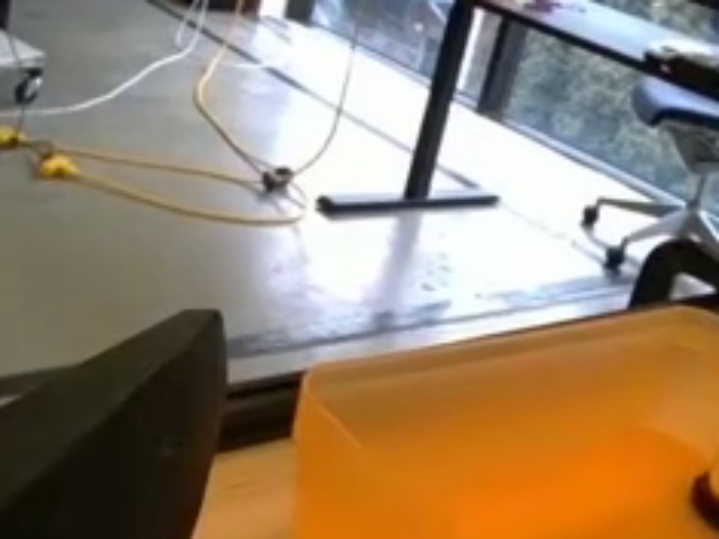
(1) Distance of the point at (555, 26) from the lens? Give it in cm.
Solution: Roughly 221.6 centimeters.
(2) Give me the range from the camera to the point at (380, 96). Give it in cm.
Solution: 377.3 centimeters.
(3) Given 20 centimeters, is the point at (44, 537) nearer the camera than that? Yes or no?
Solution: yes
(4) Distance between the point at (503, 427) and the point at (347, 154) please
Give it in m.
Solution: Just about 3.092 meters.
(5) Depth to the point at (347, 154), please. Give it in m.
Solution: Its depth is about 3.486 meters.
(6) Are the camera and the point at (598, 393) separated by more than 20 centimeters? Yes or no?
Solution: yes
